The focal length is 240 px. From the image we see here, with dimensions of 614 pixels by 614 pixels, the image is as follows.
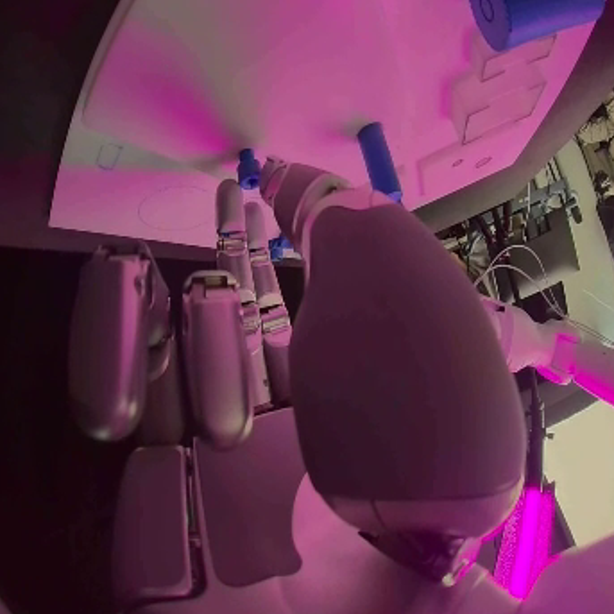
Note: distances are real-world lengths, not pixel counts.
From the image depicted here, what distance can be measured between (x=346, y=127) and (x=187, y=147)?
9.7cm

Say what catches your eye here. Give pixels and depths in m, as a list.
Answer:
- small blue peg (249, 169): 0.111 m

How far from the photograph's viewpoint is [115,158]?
0.097m

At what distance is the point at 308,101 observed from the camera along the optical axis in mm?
106

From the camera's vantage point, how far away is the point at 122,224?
0.156 metres

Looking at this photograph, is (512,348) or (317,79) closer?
(317,79)

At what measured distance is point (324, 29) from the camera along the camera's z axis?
0.070m

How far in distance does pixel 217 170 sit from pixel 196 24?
8.8cm

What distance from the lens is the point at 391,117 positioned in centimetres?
13.1

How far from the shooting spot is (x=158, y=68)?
0.064m

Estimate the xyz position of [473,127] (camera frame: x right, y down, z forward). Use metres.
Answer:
(0.118, -0.098, 0.125)

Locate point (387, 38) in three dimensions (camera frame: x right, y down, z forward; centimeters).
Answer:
(3.6, -9.6, 7.7)

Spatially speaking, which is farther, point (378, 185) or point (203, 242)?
point (203, 242)

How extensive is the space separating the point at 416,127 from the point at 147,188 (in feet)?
0.639

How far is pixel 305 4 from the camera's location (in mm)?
59

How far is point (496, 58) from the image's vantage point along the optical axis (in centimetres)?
7.5

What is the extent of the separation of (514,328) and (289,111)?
0.473 meters

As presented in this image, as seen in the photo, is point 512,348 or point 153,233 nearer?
point 153,233
